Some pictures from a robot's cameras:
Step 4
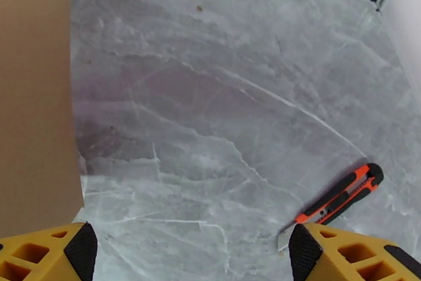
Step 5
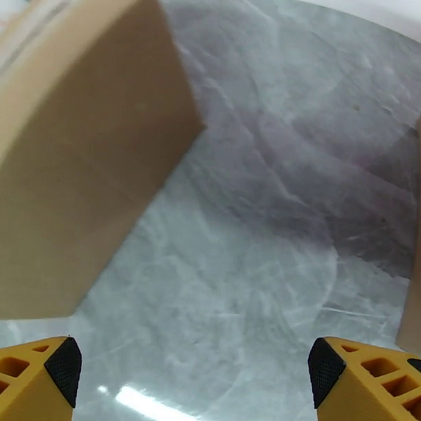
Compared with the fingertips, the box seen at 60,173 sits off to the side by 77 mm to the left.
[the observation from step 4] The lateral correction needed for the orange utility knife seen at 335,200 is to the right.
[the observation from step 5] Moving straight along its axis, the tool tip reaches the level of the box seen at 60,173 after 88 mm.
